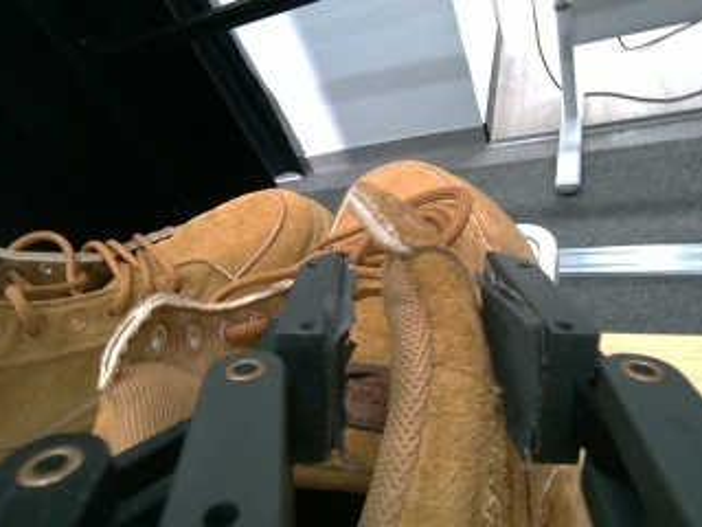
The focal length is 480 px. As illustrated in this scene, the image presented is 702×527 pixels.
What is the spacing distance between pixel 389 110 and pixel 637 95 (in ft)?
2.710

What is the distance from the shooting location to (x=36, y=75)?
113.7 cm

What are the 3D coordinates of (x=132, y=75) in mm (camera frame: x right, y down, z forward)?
(-548, -472, 1219)

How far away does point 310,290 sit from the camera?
3.63 inches

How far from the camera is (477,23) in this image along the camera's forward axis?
5.461ft

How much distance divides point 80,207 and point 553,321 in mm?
1387

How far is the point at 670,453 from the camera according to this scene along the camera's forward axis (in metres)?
0.056

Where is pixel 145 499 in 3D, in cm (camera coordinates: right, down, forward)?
(-2.8, 3.2, 6.6)

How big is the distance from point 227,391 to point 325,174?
1.908 m

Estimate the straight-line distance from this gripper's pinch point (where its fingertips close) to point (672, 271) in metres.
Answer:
1.218

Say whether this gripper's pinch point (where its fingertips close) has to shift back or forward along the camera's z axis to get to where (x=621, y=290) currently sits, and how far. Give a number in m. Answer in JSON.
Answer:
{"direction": "forward", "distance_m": 0.985}

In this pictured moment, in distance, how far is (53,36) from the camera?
3.741 ft

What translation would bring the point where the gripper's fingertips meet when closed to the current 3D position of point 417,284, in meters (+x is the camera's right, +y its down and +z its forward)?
(-0.001, -0.002, -0.015)

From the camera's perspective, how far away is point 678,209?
1.177m

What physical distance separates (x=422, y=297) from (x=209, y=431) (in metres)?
0.049

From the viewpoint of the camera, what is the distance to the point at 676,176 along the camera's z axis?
1248mm

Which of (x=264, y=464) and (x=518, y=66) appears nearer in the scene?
(x=264, y=464)

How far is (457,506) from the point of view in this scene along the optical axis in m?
0.076

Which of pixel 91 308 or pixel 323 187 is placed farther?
pixel 323 187

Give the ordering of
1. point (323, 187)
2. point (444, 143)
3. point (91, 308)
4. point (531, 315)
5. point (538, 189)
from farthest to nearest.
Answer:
point (323, 187) → point (444, 143) → point (538, 189) → point (91, 308) → point (531, 315)

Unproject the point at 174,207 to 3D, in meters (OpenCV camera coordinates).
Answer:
(-0.526, -0.167, 1.451)

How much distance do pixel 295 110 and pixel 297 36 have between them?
0.972ft

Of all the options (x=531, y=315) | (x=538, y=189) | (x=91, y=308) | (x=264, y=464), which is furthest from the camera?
(x=538, y=189)

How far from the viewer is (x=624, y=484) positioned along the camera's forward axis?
0.221ft

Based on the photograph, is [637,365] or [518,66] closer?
[637,365]

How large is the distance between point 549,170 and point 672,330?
63.7cm

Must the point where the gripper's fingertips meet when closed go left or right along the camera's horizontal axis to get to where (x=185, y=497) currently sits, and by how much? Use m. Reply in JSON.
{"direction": "left", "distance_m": 0.032}
